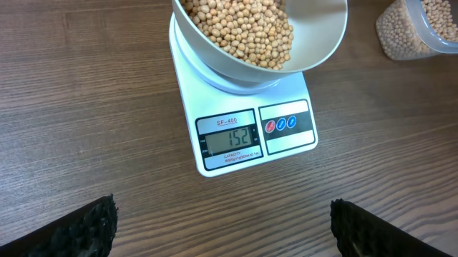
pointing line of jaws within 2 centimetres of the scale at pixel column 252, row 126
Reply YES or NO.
NO

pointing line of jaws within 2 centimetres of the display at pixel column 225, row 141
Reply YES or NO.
NO

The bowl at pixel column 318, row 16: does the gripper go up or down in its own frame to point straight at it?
You'd move up.

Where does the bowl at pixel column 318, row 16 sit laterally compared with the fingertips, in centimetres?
9.4 centimetres right, approximately.

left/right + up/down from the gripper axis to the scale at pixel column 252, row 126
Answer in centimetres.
It's 2.5 centimetres right and 3.8 centimetres down.

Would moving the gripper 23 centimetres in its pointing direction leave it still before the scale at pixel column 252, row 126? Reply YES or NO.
NO

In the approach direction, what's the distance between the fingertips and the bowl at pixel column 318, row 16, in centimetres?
19.9 centimetres more.

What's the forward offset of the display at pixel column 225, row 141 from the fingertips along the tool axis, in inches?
That'd be 5.7 inches.

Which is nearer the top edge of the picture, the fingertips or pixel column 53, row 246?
The fingertips are closer to the top edge than pixel column 53, row 246.

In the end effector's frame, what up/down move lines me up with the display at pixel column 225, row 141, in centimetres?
The gripper should go 4.8 centimetres down.

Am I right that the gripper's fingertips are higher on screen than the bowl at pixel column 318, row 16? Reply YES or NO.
NO.

